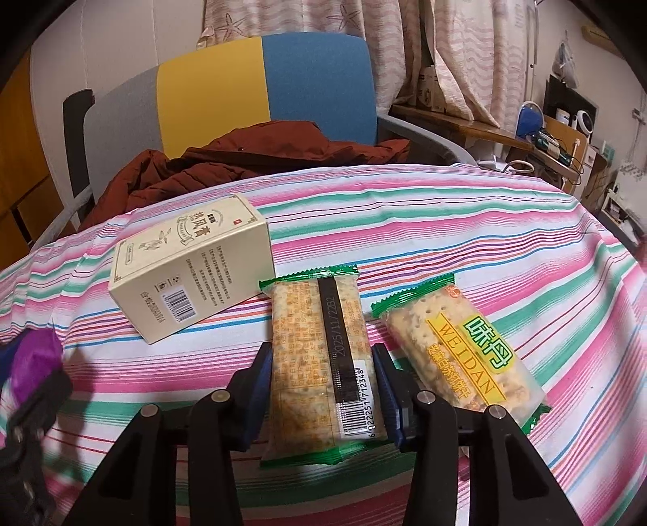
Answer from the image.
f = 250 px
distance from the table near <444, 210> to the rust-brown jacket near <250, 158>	0.304 m.
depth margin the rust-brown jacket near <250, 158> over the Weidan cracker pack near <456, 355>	0.256 m.
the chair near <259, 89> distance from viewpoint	0.586 m.
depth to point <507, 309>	0.138 m.
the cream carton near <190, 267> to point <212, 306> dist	0.031 m.
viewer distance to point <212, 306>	0.138 m.
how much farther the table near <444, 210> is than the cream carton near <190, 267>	0.108 m.
